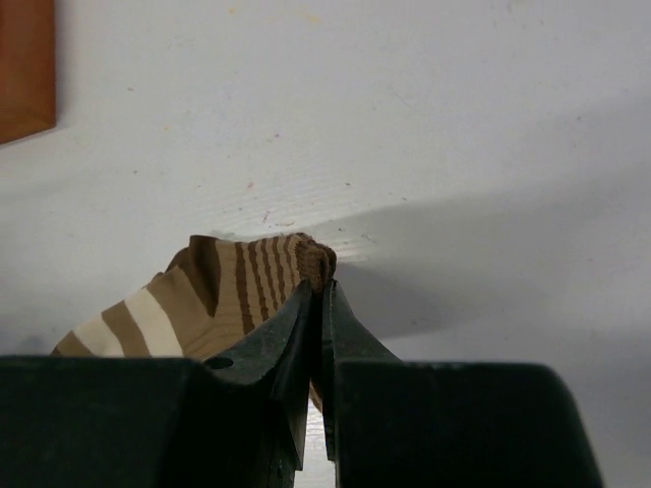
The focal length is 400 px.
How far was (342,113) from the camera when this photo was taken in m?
0.28

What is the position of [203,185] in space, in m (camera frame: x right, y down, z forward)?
(-0.098, -0.043, 0.303)

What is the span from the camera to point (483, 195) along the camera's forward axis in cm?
25.1

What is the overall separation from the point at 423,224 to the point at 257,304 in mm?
122

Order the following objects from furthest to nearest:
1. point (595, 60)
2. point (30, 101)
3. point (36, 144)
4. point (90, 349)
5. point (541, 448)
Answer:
point (36, 144), point (30, 101), point (90, 349), point (595, 60), point (541, 448)

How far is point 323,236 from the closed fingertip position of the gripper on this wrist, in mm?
126

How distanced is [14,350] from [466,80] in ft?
1.33

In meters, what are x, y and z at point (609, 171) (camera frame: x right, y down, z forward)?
(0.163, -0.042, 0.234)

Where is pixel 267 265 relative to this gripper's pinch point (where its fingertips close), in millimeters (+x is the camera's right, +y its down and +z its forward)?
(-40, -2, 122)

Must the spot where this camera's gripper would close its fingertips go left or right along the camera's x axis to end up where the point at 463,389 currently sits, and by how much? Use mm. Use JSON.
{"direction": "right", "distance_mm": 16}

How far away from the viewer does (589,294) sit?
0.746 feet

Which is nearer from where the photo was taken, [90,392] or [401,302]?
[90,392]

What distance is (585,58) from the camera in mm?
248

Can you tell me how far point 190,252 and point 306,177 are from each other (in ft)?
0.32

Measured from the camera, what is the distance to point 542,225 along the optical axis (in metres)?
0.24

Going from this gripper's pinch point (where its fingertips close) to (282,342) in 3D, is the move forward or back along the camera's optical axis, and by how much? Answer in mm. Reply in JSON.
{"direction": "back", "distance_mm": 60}

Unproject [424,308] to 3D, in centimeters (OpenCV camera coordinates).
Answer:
(5.7, 4.2, 24.9)

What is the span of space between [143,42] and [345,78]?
188 millimetres

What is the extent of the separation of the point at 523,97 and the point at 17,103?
38.1 cm

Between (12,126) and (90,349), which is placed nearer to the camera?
(90,349)

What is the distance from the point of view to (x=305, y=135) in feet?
0.94

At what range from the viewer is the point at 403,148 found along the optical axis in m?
0.27

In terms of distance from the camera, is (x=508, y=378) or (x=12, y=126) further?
(x=12, y=126)

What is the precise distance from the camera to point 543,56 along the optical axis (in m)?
0.26

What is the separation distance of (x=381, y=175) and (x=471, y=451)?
248mm

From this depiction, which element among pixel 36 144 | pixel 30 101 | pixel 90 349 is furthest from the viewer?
pixel 36 144

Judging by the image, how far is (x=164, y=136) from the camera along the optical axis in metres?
0.32
